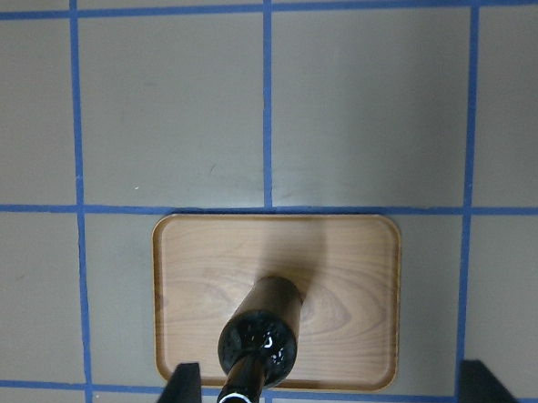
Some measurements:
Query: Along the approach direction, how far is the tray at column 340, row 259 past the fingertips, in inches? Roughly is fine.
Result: Still 14 in.
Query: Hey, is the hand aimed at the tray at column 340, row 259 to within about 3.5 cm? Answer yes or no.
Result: No
